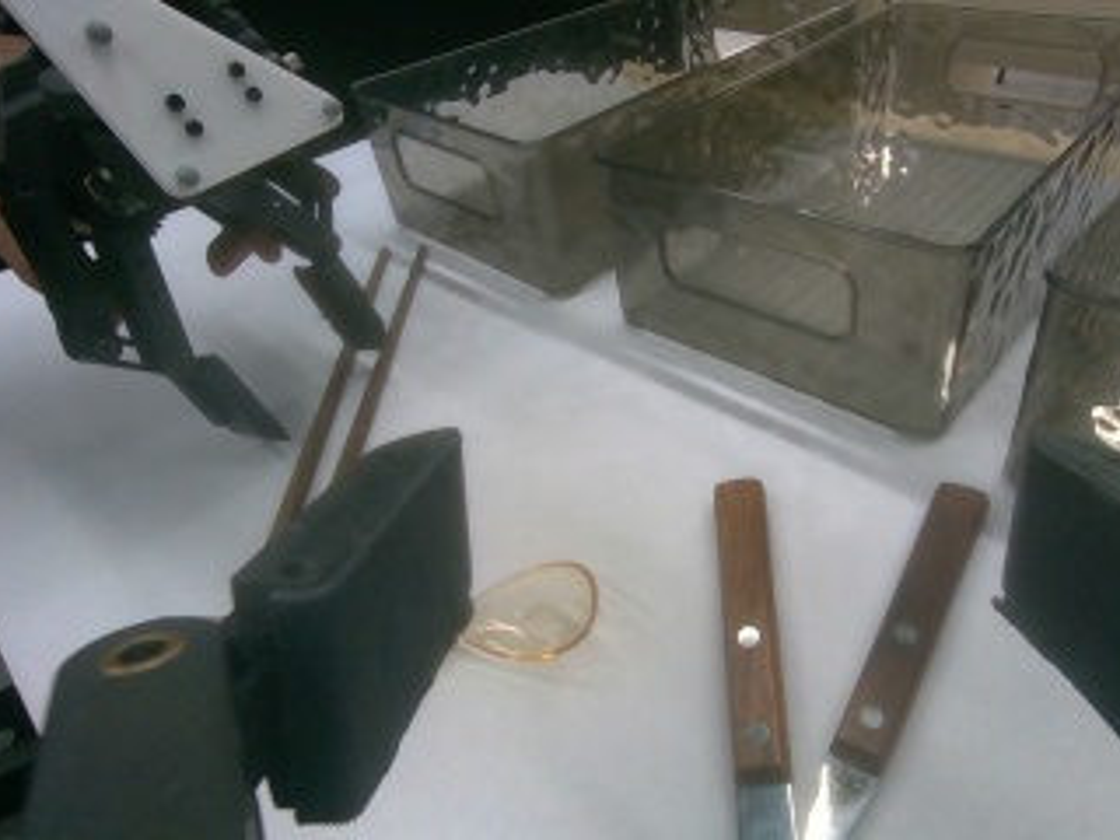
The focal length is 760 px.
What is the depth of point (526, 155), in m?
0.318
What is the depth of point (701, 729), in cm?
19.6
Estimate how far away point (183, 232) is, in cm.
45.5
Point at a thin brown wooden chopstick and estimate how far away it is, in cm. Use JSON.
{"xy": [309, 456], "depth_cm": 29.3}
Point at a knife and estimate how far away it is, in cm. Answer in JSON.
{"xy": [901, 649], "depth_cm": 19.8}
